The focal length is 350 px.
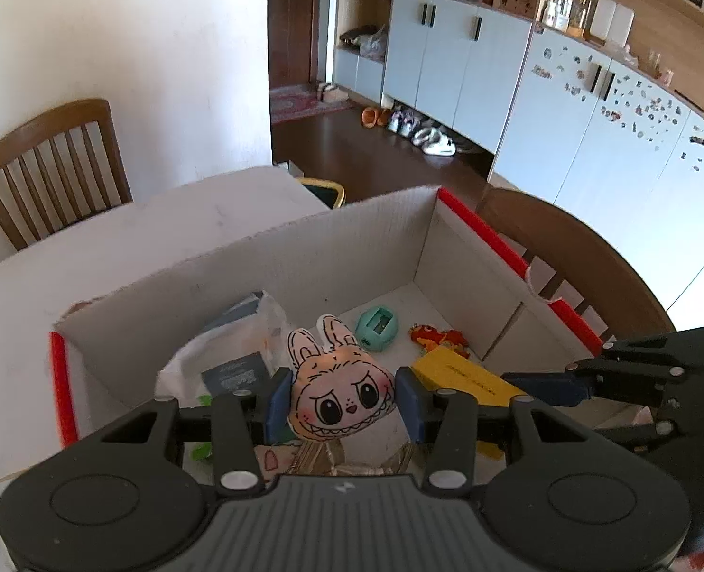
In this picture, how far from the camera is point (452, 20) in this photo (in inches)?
58.51

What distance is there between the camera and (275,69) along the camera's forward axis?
7.958ft

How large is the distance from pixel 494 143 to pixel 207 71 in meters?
1.485

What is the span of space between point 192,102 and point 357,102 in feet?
6.015

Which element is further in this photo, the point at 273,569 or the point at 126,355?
the point at 126,355

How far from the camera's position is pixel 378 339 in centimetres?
26.7

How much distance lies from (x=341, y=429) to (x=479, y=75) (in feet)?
6.441

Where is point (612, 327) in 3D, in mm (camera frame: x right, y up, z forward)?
(336, -52, 365)

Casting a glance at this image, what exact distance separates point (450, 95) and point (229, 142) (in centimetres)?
134.9

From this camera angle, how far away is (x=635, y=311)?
329mm

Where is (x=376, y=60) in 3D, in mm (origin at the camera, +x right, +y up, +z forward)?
(179, 1572, 2119)

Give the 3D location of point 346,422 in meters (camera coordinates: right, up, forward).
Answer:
(-0.002, -0.056, 0.138)

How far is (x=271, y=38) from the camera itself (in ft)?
7.198

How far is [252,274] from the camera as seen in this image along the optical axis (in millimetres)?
216

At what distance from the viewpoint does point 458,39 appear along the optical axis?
1.526 metres

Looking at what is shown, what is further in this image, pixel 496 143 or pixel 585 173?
pixel 496 143

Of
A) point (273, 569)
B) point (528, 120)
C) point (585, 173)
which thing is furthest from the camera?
point (528, 120)

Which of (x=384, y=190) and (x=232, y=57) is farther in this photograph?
(x=384, y=190)

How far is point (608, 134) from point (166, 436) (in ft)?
5.719

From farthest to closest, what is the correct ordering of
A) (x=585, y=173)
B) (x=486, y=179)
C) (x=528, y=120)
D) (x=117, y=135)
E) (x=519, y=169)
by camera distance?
(x=486, y=179), (x=519, y=169), (x=528, y=120), (x=585, y=173), (x=117, y=135)

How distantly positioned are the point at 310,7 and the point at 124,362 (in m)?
2.991

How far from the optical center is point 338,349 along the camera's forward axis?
153 mm

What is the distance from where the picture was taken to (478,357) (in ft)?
0.921
